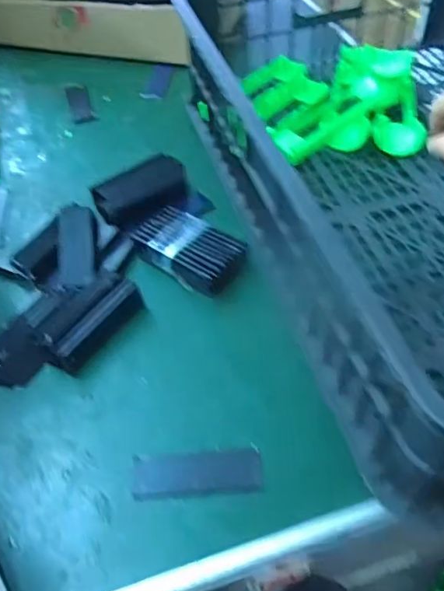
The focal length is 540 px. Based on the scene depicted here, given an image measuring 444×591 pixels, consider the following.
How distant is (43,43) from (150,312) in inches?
22.85

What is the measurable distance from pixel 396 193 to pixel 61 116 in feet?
1.48

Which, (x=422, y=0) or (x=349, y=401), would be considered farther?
(x=422, y=0)

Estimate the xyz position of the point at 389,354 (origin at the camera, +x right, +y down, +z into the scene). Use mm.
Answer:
(91, 32, 294)

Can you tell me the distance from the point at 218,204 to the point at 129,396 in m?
0.24

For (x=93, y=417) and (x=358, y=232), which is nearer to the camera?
(x=93, y=417)

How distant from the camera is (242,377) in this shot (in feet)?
1.47

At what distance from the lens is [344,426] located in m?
0.40

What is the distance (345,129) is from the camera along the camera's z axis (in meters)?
0.62

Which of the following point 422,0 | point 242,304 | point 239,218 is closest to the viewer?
point 242,304

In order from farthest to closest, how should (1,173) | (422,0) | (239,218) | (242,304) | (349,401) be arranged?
1. (422,0)
2. (1,173)
3. (239,218)
4. (242,304)
5. (349,401)

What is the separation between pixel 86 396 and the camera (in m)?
0.44

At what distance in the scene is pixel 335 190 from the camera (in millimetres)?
578

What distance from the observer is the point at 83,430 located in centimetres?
42.4

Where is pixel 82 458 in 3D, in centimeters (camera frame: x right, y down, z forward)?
(-10.7, 12.4, 41.0)

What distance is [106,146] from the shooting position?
0.66 metres

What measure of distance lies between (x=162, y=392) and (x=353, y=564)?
621mm

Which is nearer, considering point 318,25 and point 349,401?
point 349,401

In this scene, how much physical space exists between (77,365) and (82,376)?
1.0cm

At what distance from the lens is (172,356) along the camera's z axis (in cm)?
46.6

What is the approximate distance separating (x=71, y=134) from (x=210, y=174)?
21.2cm

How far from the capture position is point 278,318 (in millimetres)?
478

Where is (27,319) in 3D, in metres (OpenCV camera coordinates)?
(-0.169, 0.021, 0.465)
